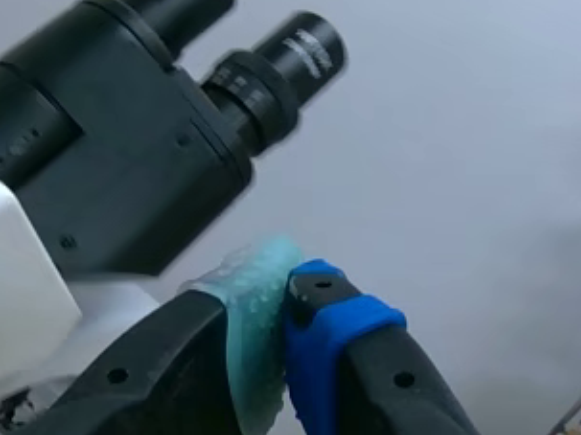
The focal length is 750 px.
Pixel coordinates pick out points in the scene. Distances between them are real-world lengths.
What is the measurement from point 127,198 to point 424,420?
0.16 meters

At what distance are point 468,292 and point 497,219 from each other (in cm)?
15.4

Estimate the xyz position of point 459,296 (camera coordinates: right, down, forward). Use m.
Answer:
(0.305, 0.143, 1.333)

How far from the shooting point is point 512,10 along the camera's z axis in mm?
1078

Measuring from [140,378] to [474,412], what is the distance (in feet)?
4.92

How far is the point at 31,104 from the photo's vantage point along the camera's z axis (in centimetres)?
21.6

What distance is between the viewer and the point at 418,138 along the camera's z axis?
1.17 metres

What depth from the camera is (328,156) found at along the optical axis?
1.17m

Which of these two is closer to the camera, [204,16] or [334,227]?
[204,16]

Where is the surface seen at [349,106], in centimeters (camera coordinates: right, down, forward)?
(9.1, -16.4, 113.4)

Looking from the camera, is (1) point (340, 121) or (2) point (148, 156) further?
(1) point (340, 121)

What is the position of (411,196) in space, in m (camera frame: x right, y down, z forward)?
(0.198, -0.033, 1.220)

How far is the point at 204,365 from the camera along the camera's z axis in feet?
0.33

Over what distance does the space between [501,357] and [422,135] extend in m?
0.51

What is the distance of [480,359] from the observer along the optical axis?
4.632 feet

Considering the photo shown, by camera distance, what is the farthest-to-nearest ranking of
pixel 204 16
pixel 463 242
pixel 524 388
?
pixel 524 388
pixel 463 242
pixel 204 16

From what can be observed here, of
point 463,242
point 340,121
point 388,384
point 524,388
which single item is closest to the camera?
point 388,384

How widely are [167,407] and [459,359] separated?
1385mm

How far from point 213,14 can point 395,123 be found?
34.31 inches

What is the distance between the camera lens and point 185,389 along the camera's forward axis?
9.4 centimetres

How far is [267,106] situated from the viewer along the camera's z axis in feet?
0.85

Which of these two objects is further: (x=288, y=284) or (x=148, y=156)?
(x=148, y=156)

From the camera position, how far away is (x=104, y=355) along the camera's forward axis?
94mm
